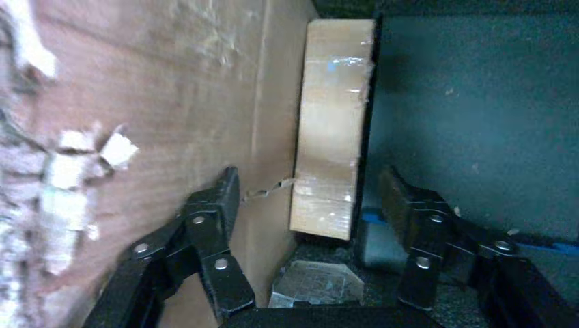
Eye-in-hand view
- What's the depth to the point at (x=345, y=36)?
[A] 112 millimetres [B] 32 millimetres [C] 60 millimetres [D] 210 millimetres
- [D] 210 millimetres
